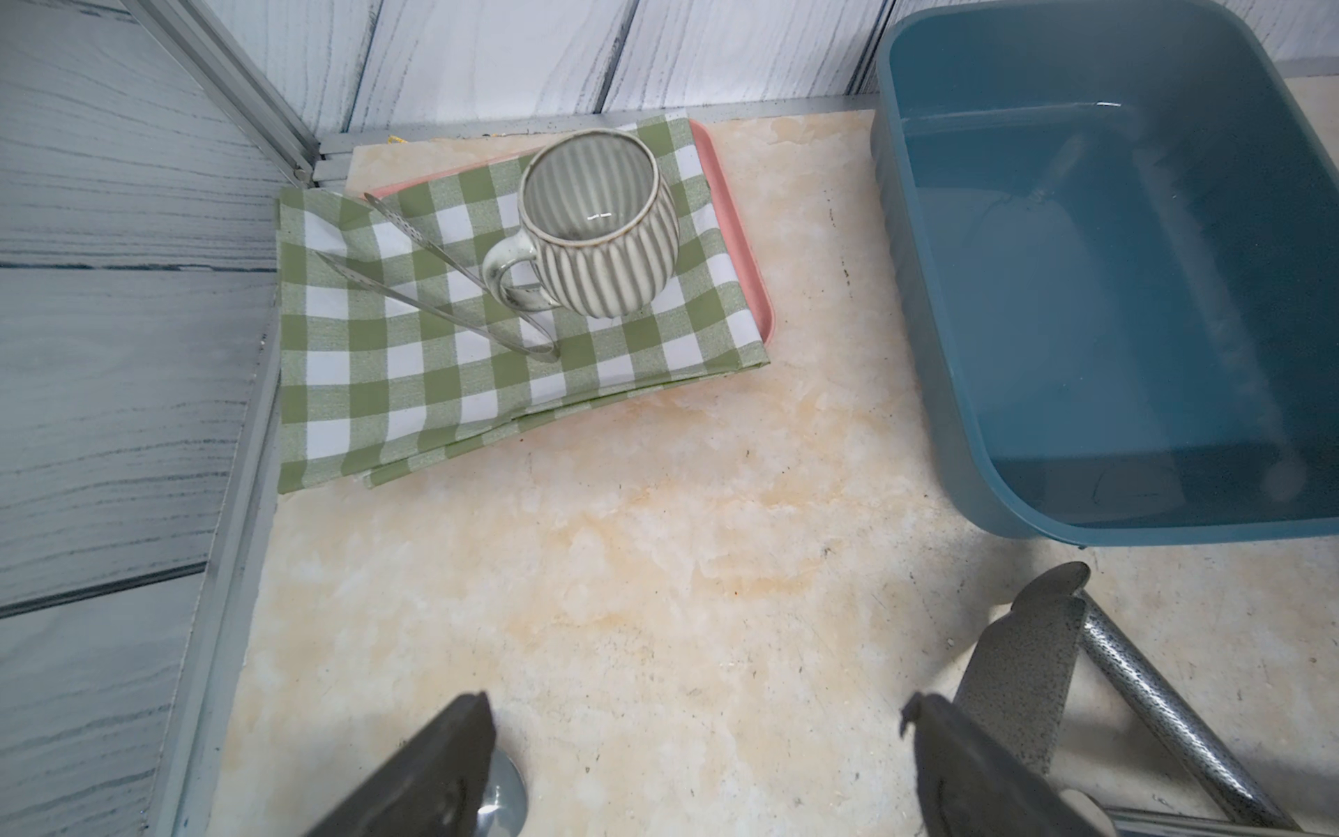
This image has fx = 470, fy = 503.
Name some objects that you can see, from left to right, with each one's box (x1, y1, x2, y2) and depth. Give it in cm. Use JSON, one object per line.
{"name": "green checkered cloth", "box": [278, 114, 768, 492], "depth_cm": 31.7}
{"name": "pink tray", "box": [370, 120, 775, 344], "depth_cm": 33.4}
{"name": "ribbed ceramic mug", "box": [482, 129, 679, 317], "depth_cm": 32.4}
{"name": "blue plastic basin", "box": [871, 0, 1339, 545], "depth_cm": 34.2}

